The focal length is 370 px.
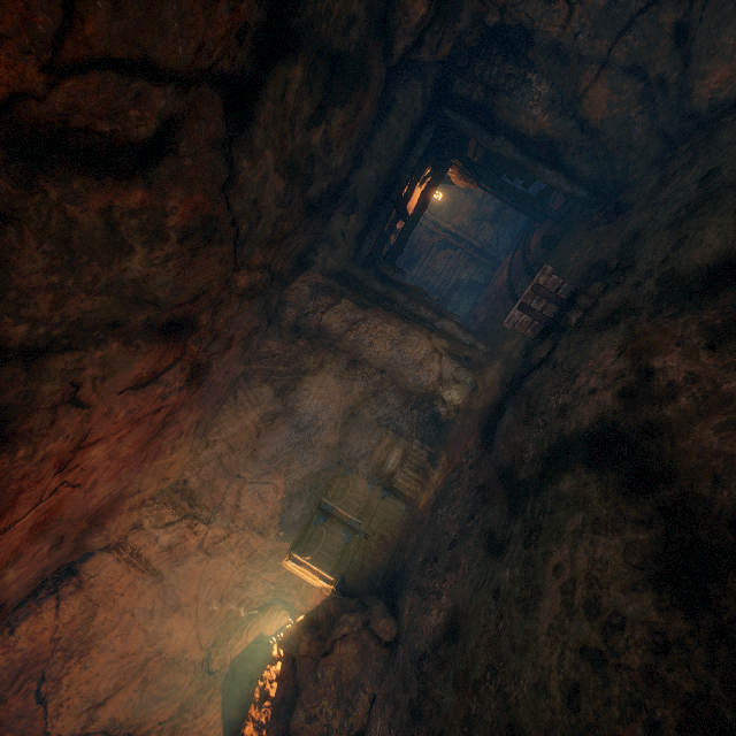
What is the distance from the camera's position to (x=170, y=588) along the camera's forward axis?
8344 millimetres

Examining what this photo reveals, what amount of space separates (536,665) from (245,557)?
8300mm

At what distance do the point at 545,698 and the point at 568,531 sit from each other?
1.21 metres

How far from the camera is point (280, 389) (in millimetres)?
10008

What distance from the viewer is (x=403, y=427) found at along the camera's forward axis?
1049cm

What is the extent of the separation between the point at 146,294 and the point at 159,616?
755 cm

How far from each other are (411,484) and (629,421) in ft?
17.7

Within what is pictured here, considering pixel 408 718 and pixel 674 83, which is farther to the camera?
pixel 674 83

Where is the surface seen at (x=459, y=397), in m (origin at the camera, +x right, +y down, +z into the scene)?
(2.13, 0.68, 8.56)

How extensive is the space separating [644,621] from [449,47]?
8.87 m

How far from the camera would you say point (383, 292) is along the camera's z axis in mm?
9625

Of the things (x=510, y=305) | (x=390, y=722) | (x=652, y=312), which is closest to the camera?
(x=652, y=312)

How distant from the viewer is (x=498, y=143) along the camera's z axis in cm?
837

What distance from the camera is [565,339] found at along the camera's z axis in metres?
5.38

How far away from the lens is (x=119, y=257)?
141 inches

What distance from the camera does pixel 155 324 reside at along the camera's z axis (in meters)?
4.77

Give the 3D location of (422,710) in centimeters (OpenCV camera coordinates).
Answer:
(57, 359, 386)

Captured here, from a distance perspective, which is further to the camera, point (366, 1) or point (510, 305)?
point (510, 305)

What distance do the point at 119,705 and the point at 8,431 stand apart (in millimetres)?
6850

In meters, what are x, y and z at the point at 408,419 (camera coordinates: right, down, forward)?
(1.17, 1.47, 10.56)

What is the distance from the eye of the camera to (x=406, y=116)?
812cm

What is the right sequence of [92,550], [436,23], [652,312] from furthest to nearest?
[92,550]
[436,23]
[652,312]

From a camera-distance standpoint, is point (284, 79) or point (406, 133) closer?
point (284, 79)
